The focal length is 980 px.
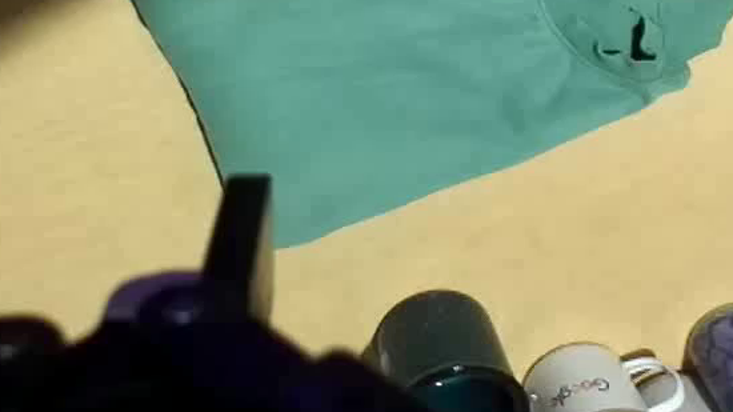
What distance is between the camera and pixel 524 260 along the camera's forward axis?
2.486ft

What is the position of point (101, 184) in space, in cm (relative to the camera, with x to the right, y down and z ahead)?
(-18.2, -1.5, 66.9)

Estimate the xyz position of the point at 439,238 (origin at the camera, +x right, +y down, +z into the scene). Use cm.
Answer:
(5.4, 2.3, 73.4)

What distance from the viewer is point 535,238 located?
0.748 metres

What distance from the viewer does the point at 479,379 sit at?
0.698 metres

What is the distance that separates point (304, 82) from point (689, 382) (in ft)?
1.478

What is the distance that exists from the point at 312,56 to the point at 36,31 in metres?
0.179

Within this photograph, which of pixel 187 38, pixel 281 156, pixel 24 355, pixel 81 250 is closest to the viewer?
pixel 24 355

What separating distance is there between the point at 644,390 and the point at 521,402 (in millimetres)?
146

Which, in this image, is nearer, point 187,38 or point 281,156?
point 187,38

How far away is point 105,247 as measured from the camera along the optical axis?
2.293 feet

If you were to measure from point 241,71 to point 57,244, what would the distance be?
21.8cm

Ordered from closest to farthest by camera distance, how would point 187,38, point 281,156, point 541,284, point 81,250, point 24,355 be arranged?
1. point 24,355
2. point 187,38
3. point 281,156
4. point 81,250
5. point 541,284

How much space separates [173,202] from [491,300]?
259 millimetres

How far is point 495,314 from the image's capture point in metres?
0.784

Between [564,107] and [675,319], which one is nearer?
[564,107]

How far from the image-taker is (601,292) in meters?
0.790

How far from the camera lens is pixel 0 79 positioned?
2.022ft

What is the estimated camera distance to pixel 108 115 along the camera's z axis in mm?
642

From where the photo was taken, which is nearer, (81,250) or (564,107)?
(564,107)

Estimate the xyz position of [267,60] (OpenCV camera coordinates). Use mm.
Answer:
(-58, -85, 566)

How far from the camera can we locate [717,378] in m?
0.788

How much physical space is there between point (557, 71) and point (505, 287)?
0.726 feet
